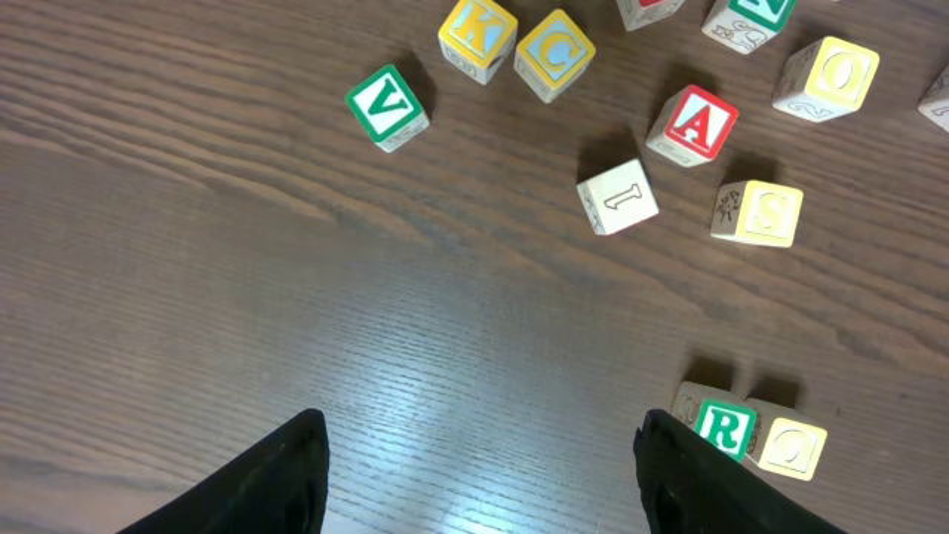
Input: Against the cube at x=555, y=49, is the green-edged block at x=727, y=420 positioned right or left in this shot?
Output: right
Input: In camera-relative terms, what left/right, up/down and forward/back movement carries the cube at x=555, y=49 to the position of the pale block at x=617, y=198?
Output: 32 mm to the right, then 73 mm down, then 5 mm forward
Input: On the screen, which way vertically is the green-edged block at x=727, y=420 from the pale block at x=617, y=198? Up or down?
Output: down
